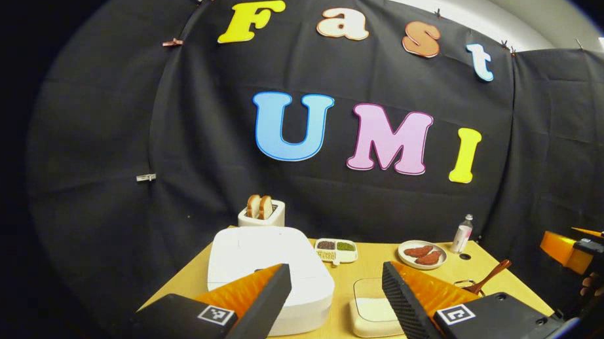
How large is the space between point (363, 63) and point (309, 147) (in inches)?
18.58

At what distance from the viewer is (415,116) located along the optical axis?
0.745 meters

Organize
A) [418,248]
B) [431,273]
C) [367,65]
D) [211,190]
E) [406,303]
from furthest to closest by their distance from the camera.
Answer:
[211,190], [367,65], [418,248], [431,273], [406,303]

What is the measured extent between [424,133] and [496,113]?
0.462 meters

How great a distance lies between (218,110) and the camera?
2.740 feet

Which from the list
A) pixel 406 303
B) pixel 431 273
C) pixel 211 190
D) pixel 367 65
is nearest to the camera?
pixel 406 303

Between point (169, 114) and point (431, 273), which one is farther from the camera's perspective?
point (169, 114)

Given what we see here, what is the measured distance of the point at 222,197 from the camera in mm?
899

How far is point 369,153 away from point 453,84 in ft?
1.793

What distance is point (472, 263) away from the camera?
0.540 meters

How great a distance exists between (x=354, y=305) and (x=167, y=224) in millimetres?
907

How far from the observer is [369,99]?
0.770 m

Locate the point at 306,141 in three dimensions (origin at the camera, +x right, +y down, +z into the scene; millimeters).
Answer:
(18, -126, 830)

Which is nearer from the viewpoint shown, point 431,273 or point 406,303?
point 406,303

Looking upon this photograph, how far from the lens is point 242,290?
0.102 metres

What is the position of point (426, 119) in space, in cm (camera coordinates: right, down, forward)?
(50.8, -24.3, 73.6)

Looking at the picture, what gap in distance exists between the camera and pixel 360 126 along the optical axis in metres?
0.792

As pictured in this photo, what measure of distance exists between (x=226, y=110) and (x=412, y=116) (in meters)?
0.786

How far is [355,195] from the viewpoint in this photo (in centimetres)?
82.9

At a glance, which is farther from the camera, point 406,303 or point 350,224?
point 350,224

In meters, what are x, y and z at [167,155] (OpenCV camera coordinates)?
(-0.634, -0.075, 0.831)

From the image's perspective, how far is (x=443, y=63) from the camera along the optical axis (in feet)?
2.232

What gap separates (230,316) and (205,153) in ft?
2.930
